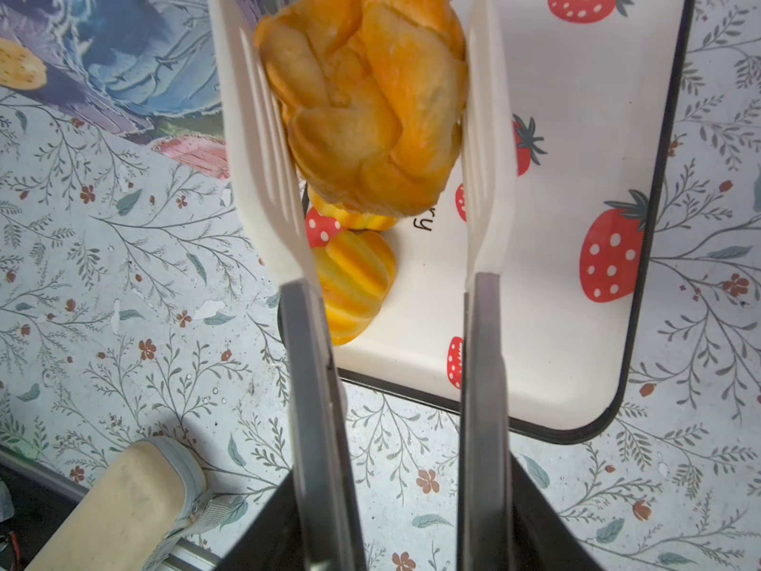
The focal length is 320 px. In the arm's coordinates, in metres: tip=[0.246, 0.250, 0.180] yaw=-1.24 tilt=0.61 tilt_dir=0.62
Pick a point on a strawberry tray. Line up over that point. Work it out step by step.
Strawberry tray: at (594, 54)
Spot straight below the gripper: (444, 371)
Error right in the picture: about 0.123 m
Error up in the picture: about 0.234 m
Picture right, in the arm's axes = (cos(yaw), sin(yaw)) = (cos(-1.24), sin(-1.24)) = (0.325, -0.946)
Picture up, in the arm's axes = (-sin(yaw), cos(yaw)) = (0.946, 0.325)
Move = error right * picture right + error up * picture up = 0.123 * (0.325, -0.946) + 0.234 * (0.946, 0.325) = (0.261, -0.040) m
New position = tip + move = (0.246, 0.250) + (0.261, -0.040) = (0.507, 0.210) m
Distance to move = sqrt(0.261^2 + (-0.040)^2) = 0.264 m
Lined up already (within 0.02 m)? 0.264 >= 0.02, so no
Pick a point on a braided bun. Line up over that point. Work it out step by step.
Braided bun: at (365, 62)
Spot straight below the gripper: (444, 371)
Error right in the picture: about -0.011 m
Error up in the picture: about 0.114 m
Picture right, in the arm's axes = (cos(yaw), sin(yaw)) = (cos(-1.24), sin(-1.24)) = (0.325, -0.946)
Picture up, in the arm's axes = (-sin(yaw), cos(yaw)) = (0.946, 0.325)
Move = error right * picture right + error up * picture up = -0.011 * (0.325, -0.946) + 0.114 * (0.946, 0.325) = (0.104, 0.047) m
New position = tip + move = (0.246, 0.250) + (0.104, 0.047) = (0.350, 0.297) m
Distance to move = sqrt(0.104^2 + 0.047^2) = 0.114 m
Lined up already (within 0.02 m)? 0.114 >= 0.02, so no
